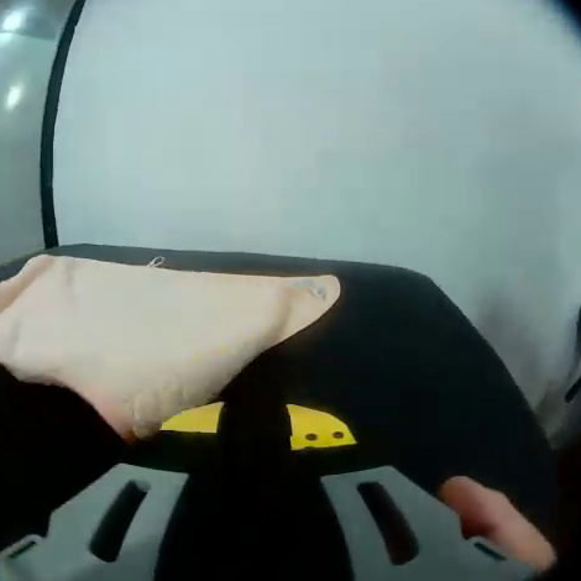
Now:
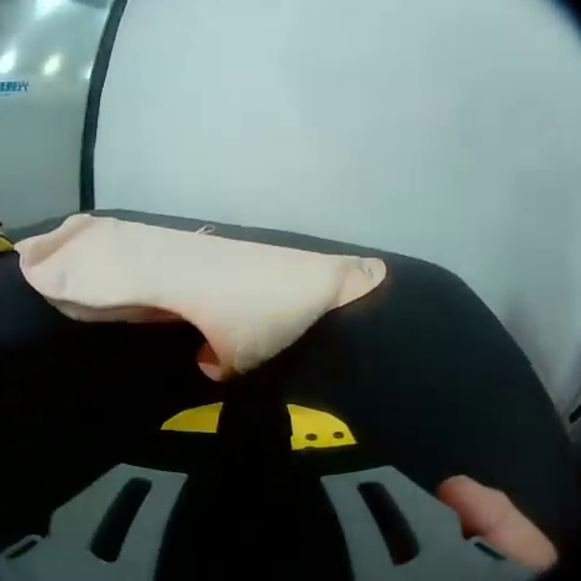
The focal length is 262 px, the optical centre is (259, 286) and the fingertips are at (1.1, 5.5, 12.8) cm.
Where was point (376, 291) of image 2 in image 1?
[325, 317]
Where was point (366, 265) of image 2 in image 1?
[317, 286]
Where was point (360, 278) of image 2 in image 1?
[309, 303]
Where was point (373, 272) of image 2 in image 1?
[326, 293]
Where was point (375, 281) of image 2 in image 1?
[326, 304]
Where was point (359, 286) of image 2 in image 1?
[307, 312]
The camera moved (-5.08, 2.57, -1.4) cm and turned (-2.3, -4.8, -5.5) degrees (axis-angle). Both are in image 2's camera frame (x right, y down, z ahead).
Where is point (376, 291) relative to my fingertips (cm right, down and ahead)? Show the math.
Same point in image 1: (325, 317)
Lens distortion: too large to triangulate
Depth by eye ≈ 30.2 cm
Right of the camera ≈ 14.5 cm
Down from the camera ≈ 0.6 cm
Offset = (right, down, depth) − fingertips = (14.5, 0.6, 30.2) − (1.1, 5.5, 12.8) = (13.4, -4.9, 17.4) cm
Would the fingertips close on that exact spot? no
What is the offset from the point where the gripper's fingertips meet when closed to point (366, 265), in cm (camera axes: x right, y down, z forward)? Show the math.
Same point in image 1: (317, 286)
Lens distortion: too large to triangulate
Depth by eye ≈ 33.7 cm
Right of the camera ≈ 14.7 cm
Down from the camera ≈ -2.9 cm
Offset = (right, down, depth) − fingertips = (14.7, -2.9, 33.7) − (1.1, 5.5, 12.8) = (13.6, -8.4, 20.9) cm
Would the fingertips close on that exact spot? no
